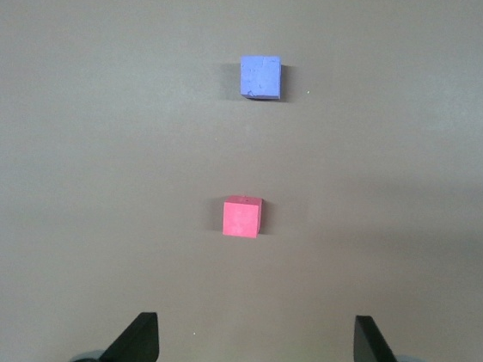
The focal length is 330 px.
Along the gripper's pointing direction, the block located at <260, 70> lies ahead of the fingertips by 37.7 cm.
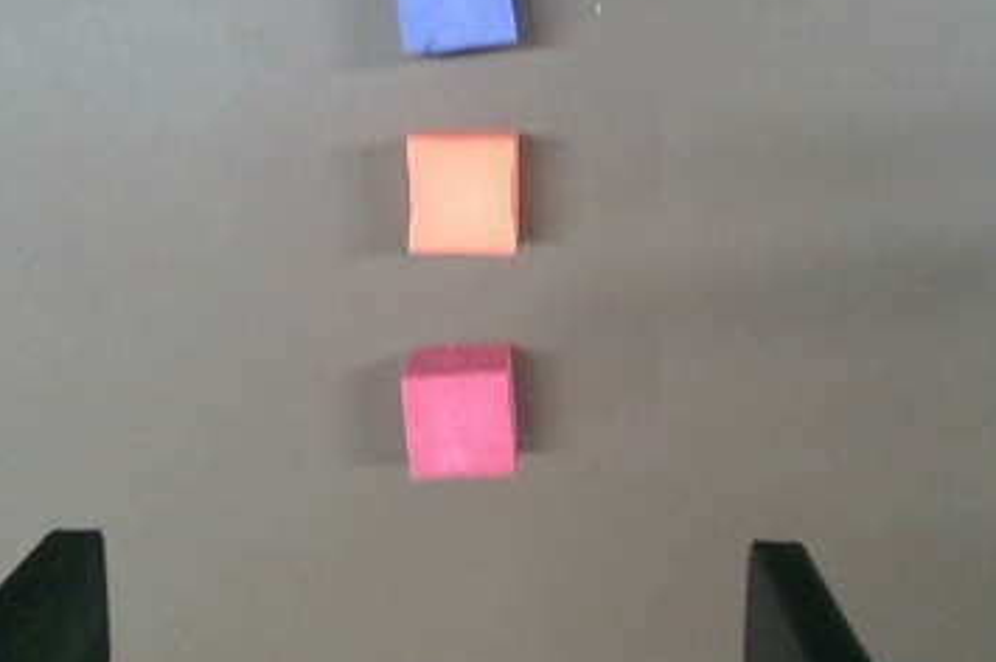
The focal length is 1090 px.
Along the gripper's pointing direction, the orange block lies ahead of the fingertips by 43.4 cm.
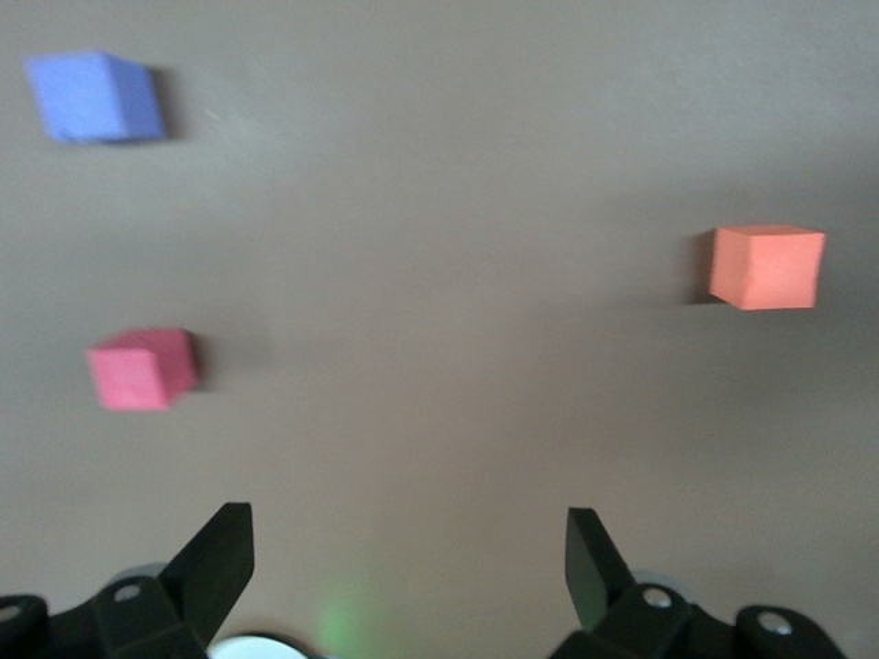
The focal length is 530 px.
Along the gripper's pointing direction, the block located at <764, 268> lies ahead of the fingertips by 27.6 cm.
